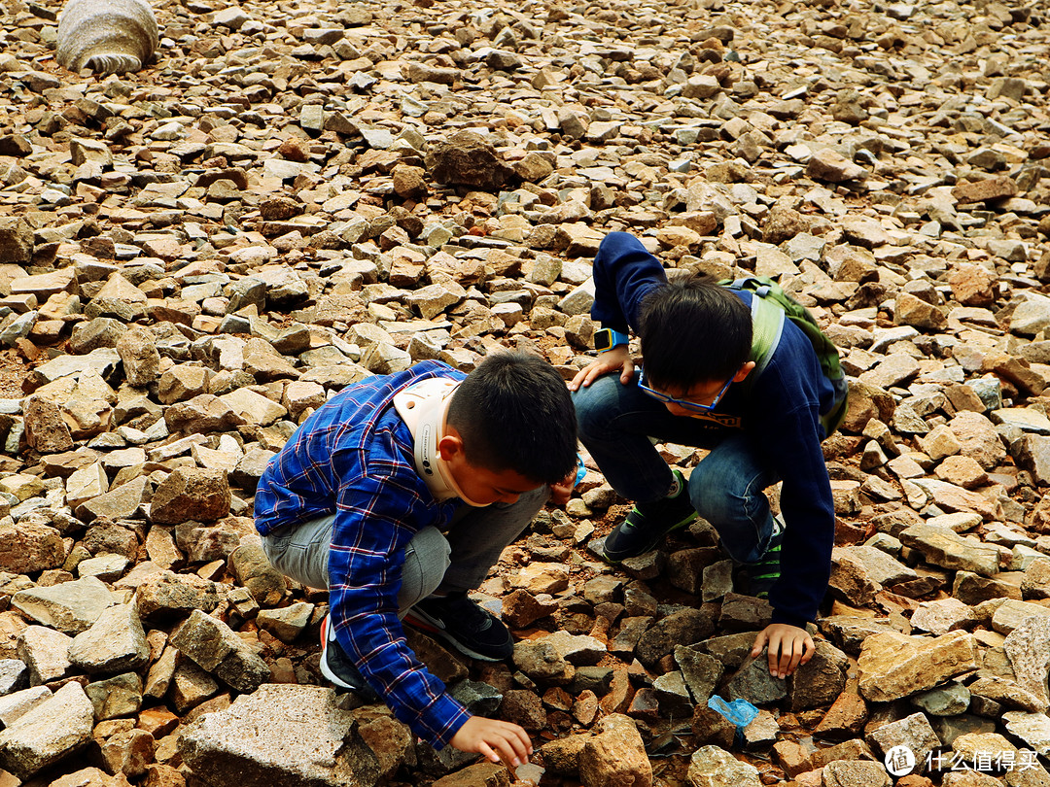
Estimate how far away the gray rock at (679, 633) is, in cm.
235.4
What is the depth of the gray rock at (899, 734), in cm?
198.6
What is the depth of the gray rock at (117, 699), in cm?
197.4
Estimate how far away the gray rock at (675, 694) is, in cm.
215.2
